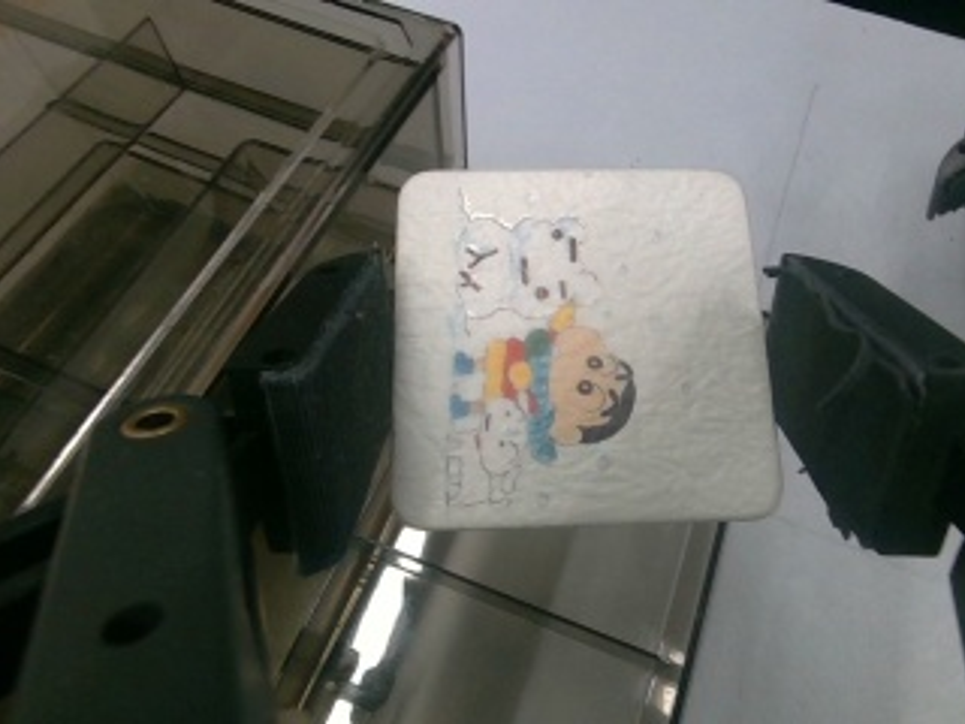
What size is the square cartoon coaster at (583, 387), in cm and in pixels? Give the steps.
Real size ≈ 5.2 cm
Edges: (396, 349), (764, 349)
Size in the image = 764 - 396 = 368 px
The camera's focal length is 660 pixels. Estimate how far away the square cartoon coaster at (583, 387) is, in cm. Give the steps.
Depth = focal length × real size / size in the image = 660 × 5.2 / 368 = 9.3 cm
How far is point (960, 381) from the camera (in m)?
0.070
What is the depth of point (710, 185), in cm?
9.7
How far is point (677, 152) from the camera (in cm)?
25.4
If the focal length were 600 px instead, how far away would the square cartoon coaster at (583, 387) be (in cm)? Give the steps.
Depth = focal length × real size / size in the image = 600 × 5.2 / 368 = 8.5 cm
